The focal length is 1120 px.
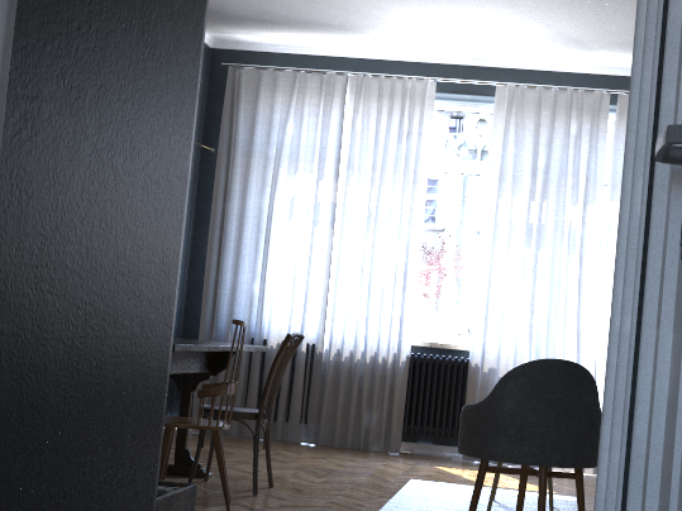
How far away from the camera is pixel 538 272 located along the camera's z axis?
8.04 metres

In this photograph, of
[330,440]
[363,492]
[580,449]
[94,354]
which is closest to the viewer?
[94,354]

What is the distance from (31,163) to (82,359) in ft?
1.58

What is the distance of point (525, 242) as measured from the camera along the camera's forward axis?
26.5ft

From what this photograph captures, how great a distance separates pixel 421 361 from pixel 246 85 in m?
2.46

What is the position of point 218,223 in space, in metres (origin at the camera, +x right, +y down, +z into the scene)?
(-0.92, -0.24, 8.54)

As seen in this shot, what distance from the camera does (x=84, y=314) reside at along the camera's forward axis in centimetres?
235

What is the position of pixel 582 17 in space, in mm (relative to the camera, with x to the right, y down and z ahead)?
(1550, -1530, 7144)

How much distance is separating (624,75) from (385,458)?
10.9 feet

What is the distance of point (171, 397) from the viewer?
8.61m

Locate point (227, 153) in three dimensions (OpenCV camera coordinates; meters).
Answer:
(-0.85, -0.76, 8.57)

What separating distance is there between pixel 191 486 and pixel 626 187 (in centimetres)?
217

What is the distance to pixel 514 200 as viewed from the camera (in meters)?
8.12

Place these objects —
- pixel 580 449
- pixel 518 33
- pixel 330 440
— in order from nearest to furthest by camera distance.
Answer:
pixel 580 449, pixel 518 33, pixel 330 440

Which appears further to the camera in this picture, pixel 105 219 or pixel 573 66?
pixel 573 66

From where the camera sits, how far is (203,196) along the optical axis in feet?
28.7

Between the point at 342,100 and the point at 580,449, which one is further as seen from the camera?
the point at 342,100

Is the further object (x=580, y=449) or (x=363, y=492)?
(x=363, y=492)

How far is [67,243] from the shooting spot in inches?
88.4

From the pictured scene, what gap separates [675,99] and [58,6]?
1.16 meters

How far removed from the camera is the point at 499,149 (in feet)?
27.0

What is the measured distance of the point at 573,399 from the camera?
4633 mm

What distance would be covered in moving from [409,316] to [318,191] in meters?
1.16
